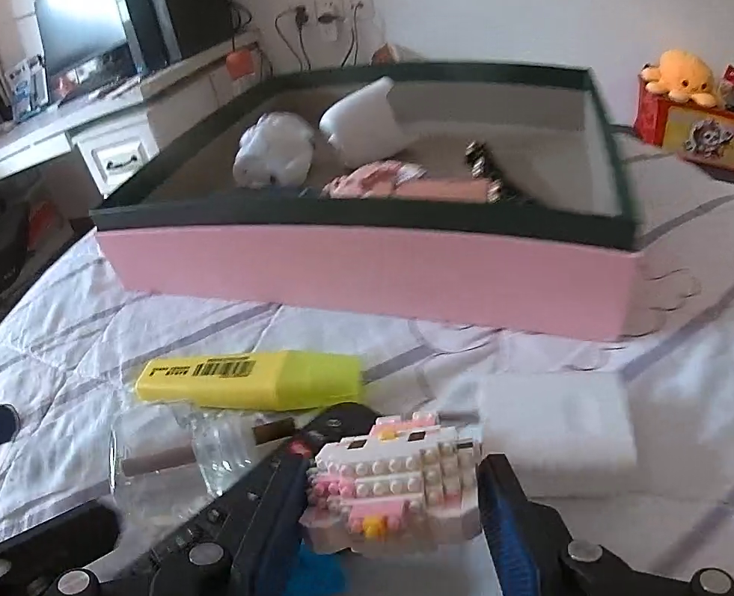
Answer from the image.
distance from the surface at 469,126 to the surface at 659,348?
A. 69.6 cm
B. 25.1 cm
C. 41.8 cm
B. 25.1 cm
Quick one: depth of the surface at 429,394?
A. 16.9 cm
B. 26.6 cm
A. 16.9 cm
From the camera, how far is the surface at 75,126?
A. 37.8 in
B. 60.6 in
A. 37.8 in
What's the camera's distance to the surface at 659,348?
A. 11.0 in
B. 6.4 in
B. 6.4 in
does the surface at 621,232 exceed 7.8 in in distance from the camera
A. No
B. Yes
A. No
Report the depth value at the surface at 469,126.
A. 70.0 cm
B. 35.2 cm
B. 35.2 cm
